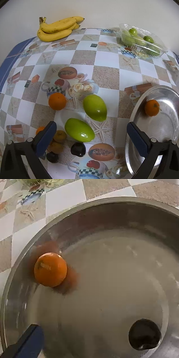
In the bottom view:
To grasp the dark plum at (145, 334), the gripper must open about 1.1 inches.
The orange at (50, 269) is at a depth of 6.6 inches.
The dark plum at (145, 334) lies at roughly 5.3 inches from the camera.
